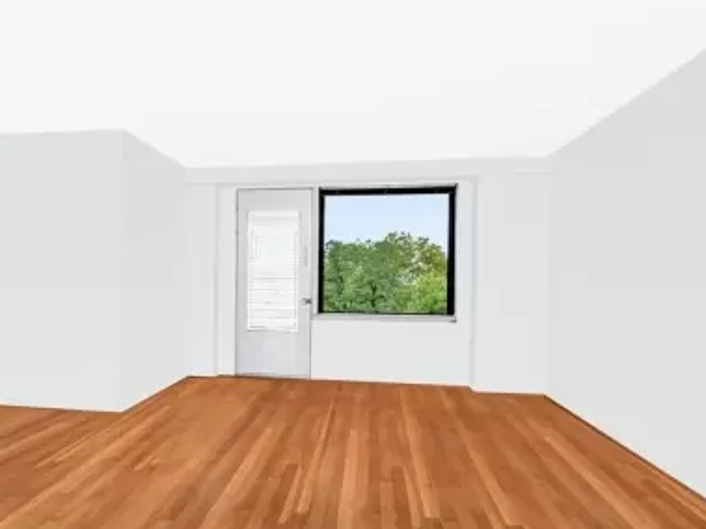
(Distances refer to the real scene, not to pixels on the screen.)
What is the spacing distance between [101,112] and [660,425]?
4.68 m

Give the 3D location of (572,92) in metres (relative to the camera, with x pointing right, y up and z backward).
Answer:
(1.53, 1.25, -5.17)

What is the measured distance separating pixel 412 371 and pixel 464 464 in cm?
365

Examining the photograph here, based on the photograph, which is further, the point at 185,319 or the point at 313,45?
the point at 185,319

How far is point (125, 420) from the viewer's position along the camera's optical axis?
5.26 metres

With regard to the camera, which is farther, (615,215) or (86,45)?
(615,215)

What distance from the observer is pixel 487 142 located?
6.81 metres

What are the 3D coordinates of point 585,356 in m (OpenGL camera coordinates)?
(2.04, -0.86, -6.40)

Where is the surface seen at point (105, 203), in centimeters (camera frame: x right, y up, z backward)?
(-228, 57, -557)

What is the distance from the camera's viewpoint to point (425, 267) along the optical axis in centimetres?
848

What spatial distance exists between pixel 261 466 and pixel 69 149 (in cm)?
346

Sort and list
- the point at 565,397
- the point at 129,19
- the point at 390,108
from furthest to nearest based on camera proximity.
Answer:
the point at 565,397 → the point at 390,108 → the point at 129,19

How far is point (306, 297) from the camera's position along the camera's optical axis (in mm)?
8238

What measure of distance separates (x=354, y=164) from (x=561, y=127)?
2257mm

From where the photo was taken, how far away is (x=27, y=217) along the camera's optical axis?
220 inches

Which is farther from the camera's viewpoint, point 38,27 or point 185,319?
point 185,319

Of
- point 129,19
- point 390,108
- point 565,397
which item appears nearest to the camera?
point 129,19

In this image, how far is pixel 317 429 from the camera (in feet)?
17.6

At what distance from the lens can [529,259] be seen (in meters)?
7.77

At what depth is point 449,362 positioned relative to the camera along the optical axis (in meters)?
8.19

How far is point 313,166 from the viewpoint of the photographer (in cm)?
770

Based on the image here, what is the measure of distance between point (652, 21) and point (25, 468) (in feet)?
14.6

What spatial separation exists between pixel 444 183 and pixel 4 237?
16.7 ft
